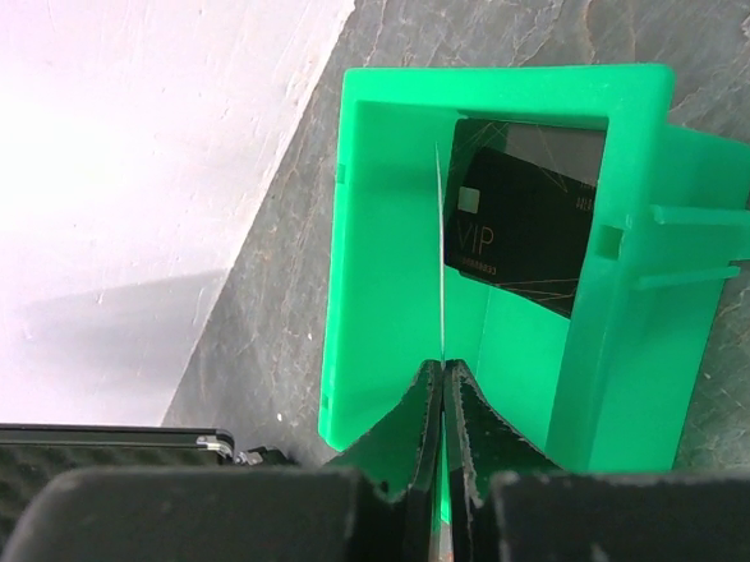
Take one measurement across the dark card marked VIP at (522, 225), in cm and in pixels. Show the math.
True span ≈ 4.3 cm
Edge pixels: (499, 287), (545, 167)
Apparent span = √((545 - 499)² + (287 - 167)²) = 129 px
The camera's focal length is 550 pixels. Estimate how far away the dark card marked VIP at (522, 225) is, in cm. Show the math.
Depth = focal length · true span / apparent span = 550 · 4.3 / 129 = 18.3 cm
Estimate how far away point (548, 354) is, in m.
0.229
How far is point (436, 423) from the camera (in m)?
0.098
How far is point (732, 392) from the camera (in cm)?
17.6
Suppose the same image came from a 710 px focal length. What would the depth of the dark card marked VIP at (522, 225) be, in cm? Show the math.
Depth = focal length · true span / apparent span = 710 · 4.3 / 129 = 23.7 cm
